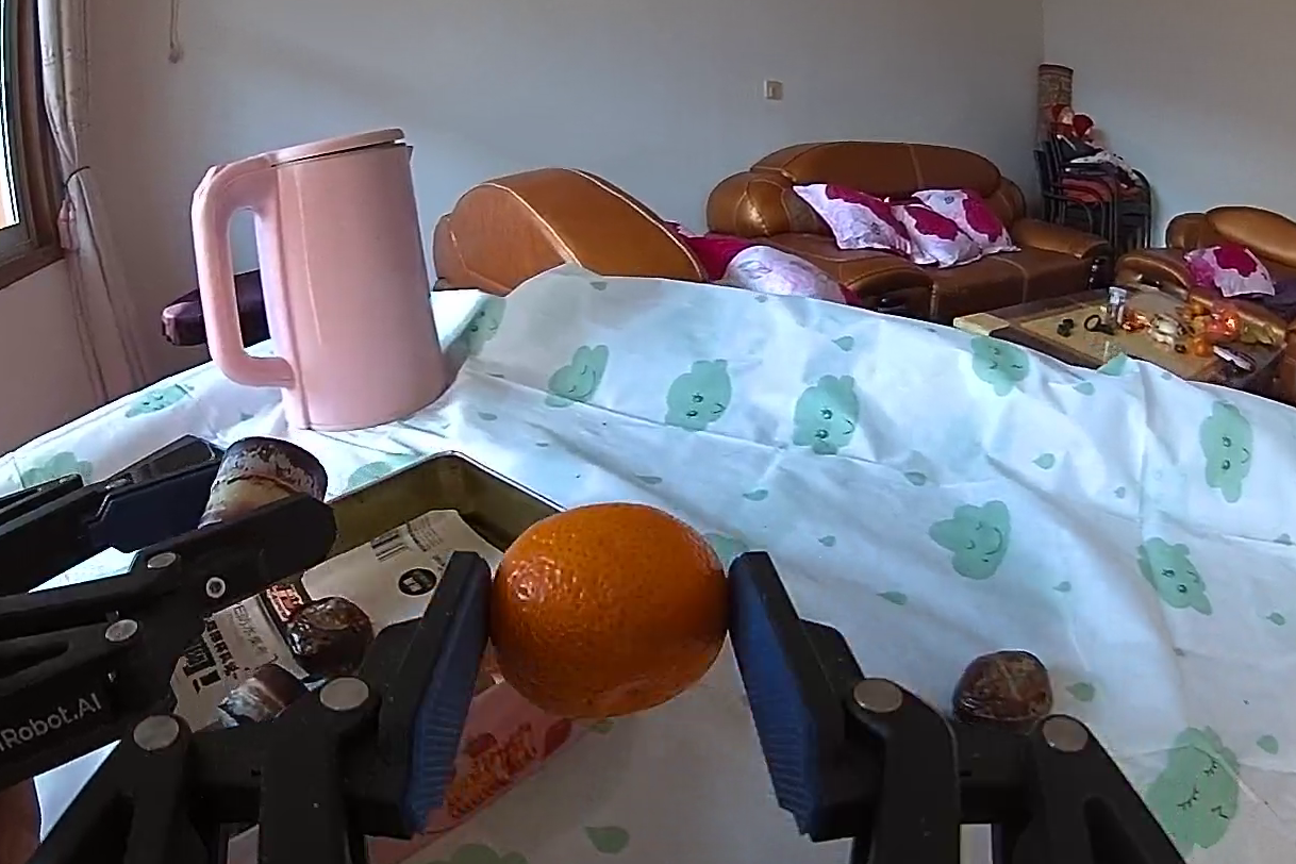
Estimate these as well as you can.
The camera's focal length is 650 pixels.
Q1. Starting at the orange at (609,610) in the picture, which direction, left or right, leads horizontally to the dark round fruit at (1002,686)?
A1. right

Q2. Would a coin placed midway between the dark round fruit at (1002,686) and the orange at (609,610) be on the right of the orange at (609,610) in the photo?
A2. yes

